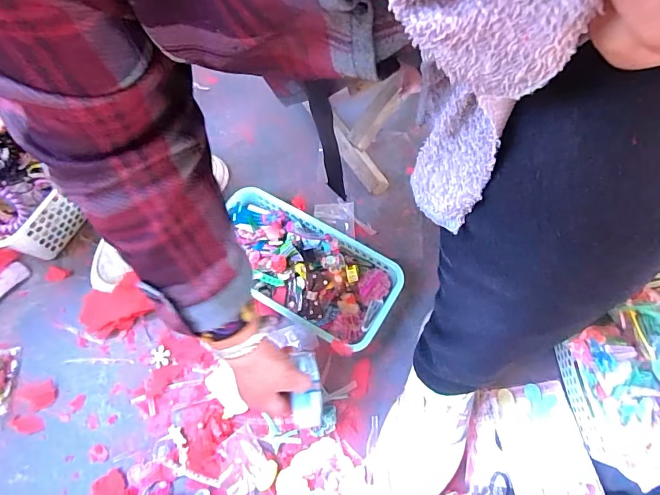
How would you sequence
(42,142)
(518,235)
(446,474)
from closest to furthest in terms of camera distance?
(518,235) → (42,142) → (446,474)

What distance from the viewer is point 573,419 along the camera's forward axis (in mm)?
503

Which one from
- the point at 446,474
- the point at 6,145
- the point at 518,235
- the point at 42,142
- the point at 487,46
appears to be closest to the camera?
the point at 487,46

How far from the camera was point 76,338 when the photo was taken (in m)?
0.616

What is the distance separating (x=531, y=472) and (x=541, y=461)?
0.018 m

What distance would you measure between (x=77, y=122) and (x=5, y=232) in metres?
0.400

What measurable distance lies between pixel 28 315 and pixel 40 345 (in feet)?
0.159

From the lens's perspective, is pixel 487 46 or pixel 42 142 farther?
pixel 42 142

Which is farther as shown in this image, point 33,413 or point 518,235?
point 33,413

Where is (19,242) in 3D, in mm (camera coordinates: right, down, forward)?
(-383, -7, 591)

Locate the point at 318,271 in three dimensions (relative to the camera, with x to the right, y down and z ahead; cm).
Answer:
(-1.1, 3.0, 57.4)

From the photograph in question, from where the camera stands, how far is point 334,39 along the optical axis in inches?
7.74

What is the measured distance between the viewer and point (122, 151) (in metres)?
0.299

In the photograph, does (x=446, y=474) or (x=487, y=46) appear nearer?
(x=487, y=46)

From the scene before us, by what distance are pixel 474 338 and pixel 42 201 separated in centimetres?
56.6

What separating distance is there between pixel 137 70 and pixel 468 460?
1.662 ft

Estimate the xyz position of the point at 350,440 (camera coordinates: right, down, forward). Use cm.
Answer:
(2.8, 22.9, 52.6)

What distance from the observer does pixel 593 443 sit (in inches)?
19.04

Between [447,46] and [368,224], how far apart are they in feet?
1.710

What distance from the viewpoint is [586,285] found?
19.5 cm

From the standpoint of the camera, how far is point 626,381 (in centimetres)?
40.4

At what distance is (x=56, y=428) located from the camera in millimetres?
569

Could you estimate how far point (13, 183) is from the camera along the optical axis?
0.588 m
